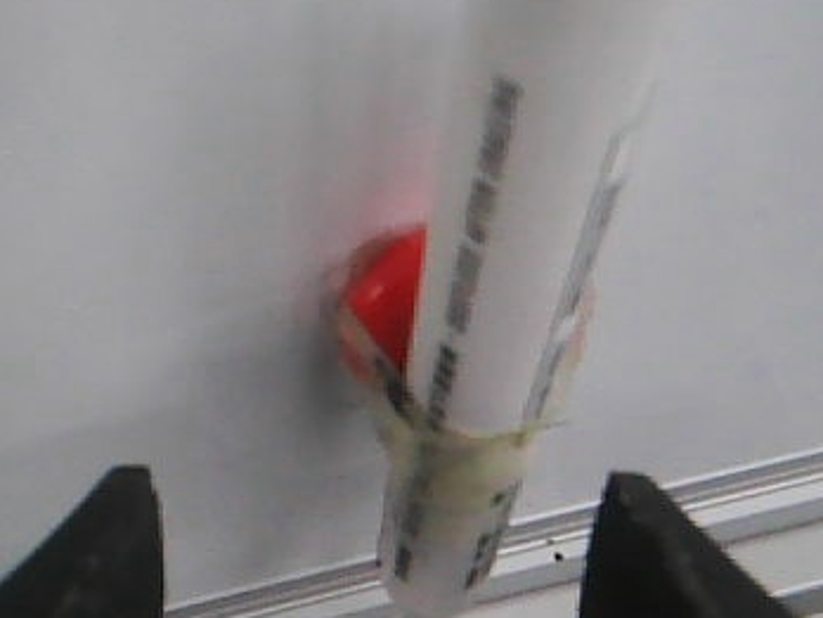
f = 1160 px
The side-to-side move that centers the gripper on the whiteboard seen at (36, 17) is 0.029 m to the left.
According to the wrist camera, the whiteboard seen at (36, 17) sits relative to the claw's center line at 0.053 m up.
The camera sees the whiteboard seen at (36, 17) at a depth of 0.100 m.
